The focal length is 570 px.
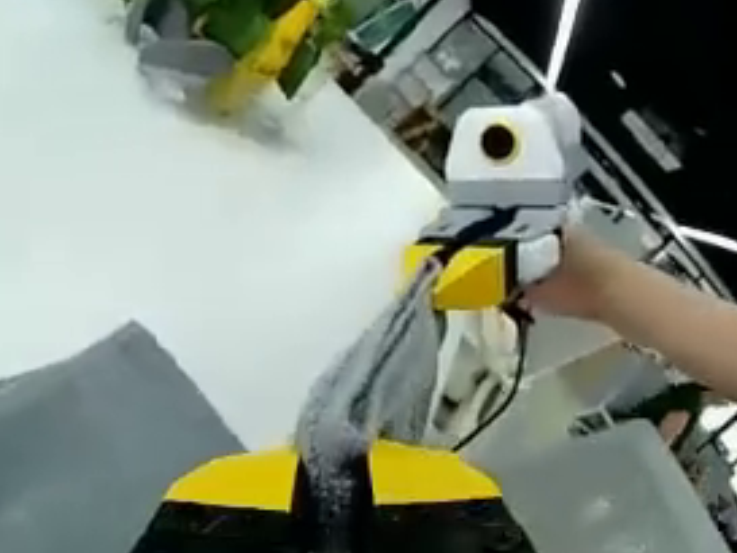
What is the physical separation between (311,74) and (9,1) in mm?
454

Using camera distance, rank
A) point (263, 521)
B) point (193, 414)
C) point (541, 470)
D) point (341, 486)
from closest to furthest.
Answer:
point (263, 521) → point (341, 486) → point (193, 414) → point (541, 470)

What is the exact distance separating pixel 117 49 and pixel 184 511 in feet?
2.095

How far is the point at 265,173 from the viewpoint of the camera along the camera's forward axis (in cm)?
69.4

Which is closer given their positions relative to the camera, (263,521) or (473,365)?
(263,521)

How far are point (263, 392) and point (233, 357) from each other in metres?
0.031

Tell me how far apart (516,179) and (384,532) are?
287 millimetres

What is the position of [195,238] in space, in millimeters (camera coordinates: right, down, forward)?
(-142, -29, 454)

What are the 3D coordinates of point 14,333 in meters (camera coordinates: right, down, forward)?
(-0.171, 0.034, 0.241)

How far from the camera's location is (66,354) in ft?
0.855

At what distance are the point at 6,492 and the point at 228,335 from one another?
0.225 meters

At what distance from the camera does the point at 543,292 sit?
39.4 centimetres

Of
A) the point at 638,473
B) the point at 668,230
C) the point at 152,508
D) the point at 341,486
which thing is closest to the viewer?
the point at 341,486

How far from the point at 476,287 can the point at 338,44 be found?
0.651 m

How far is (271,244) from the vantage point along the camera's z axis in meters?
0.563

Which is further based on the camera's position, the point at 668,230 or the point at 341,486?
the point at 668,230

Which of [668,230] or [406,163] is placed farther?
[668,230]

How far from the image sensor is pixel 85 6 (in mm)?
592

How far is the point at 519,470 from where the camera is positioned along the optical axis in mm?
431

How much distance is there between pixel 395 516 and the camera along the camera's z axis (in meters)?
0.086

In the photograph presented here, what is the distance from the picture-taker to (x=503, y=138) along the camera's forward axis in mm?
342

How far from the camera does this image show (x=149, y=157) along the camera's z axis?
0.480 metres

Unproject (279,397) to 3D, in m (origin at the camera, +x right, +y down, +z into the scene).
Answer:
(-0.061, 0.086, 0.391)
